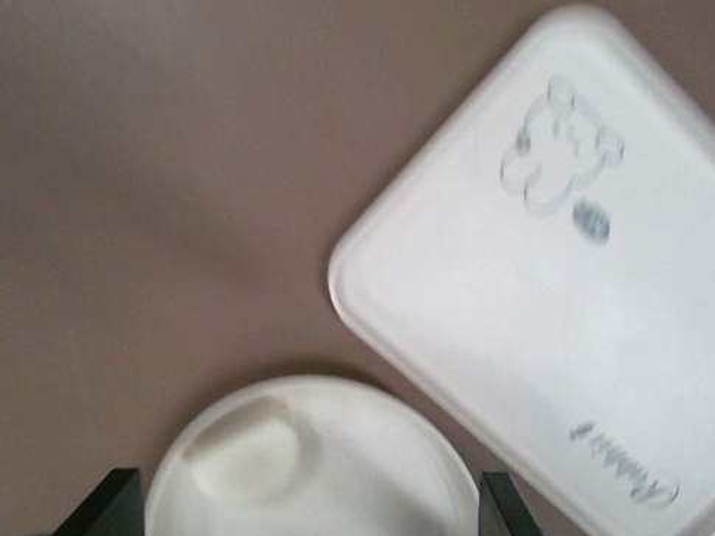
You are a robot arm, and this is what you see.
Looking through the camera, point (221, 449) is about 32.5 centimetres away.
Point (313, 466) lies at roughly 33.5 centimetres from the camera.
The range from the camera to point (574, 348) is 34.2 centimetres.
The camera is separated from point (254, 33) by 31.1 centimetres.
